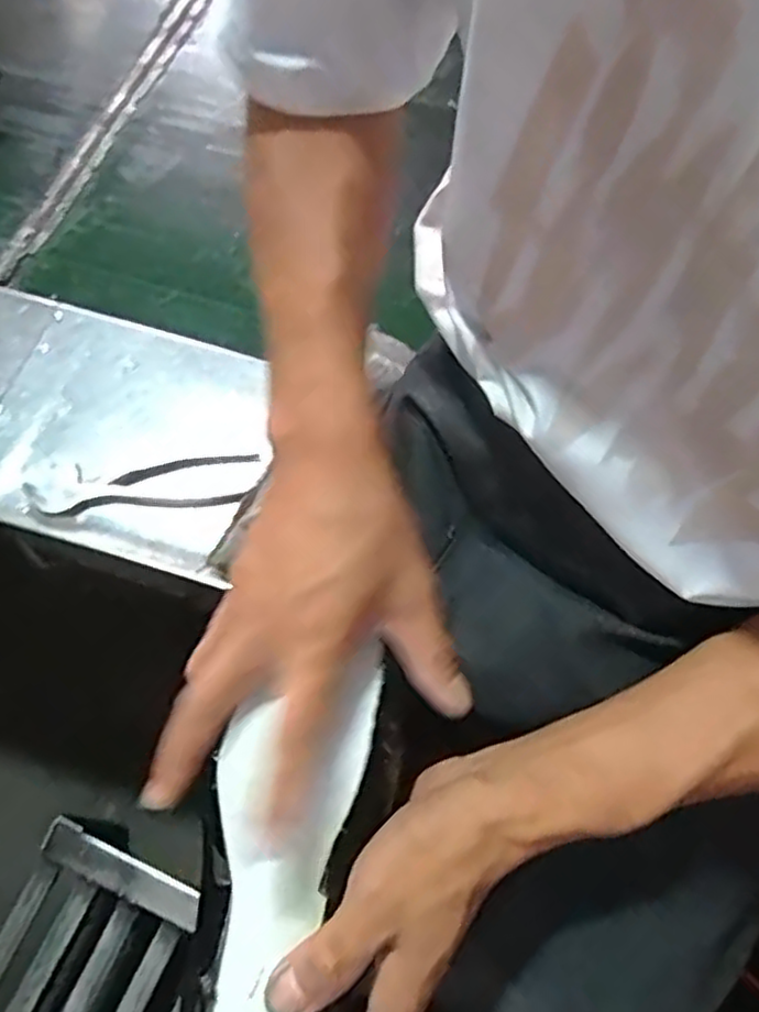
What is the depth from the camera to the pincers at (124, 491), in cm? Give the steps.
Edges: (24, 484), (255, 463)
Physical size across the line of sight ≈ 19.9 cm
Apparent size = sqrt((255 - 24)^2 + (484 - 463)^2) = 232 px
Focal length ≈ 760 px
Depth = focal length * physical size / apparent size = 760 * 19.9 / 232 = 65.2 cm
